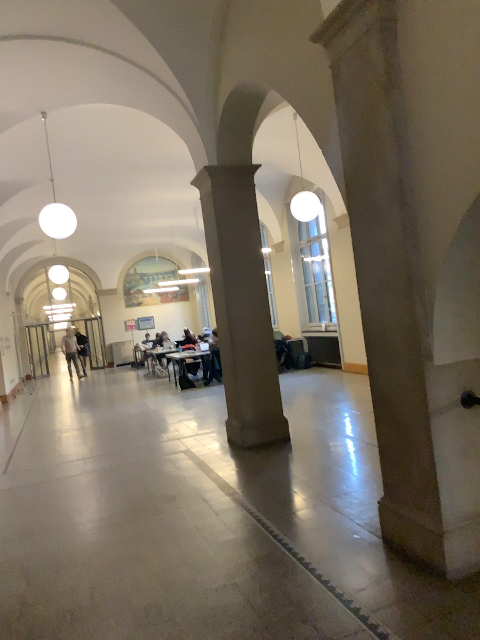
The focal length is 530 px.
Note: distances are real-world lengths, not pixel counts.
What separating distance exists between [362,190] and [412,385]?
1.20 m

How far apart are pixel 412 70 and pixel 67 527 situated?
4041 mm

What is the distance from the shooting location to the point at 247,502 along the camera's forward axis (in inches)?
167

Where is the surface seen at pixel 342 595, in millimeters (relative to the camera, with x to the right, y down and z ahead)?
(546, 1485, 2793)

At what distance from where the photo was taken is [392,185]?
9.71 feet

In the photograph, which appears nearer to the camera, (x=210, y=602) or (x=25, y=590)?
(x=210, y=602)

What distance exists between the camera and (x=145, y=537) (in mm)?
3850

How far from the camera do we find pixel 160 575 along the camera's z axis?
10.7 feet

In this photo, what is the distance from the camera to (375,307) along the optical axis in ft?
10.5

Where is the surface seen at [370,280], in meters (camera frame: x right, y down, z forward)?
(0.80, -0.20, 3.22)

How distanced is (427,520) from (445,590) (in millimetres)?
350

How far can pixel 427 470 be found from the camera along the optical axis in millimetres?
2988

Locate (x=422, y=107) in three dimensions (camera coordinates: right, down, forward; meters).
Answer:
(0.95, -1.07, 2.75)

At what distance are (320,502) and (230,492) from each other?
817mm

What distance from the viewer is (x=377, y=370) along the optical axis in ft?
10.7

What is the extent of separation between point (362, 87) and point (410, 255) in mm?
1019

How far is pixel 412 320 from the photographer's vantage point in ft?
9.71

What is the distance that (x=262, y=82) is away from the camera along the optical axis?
468 cm

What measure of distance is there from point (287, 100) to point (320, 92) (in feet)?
1.79
